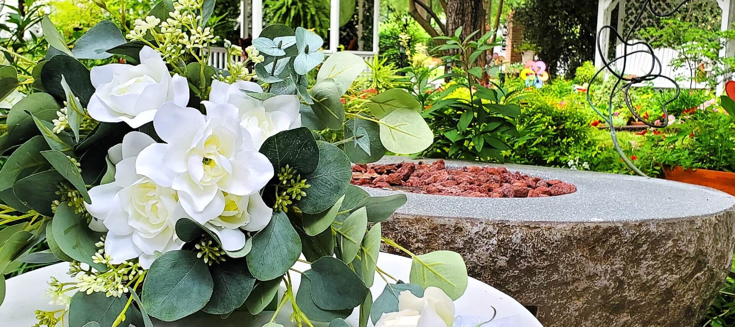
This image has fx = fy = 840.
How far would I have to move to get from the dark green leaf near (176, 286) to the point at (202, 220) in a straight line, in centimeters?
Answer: It comes to 5.8 cm.
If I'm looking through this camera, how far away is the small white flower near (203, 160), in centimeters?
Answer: Estimated at 59.4 cm.
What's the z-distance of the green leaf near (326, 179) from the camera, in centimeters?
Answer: The green leaf near (326, 179) sits about 63.8 cm away.
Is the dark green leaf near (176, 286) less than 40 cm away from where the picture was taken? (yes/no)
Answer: No.
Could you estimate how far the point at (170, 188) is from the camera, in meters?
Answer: Looks like 0.593 m.
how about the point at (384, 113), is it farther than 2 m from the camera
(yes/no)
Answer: No.
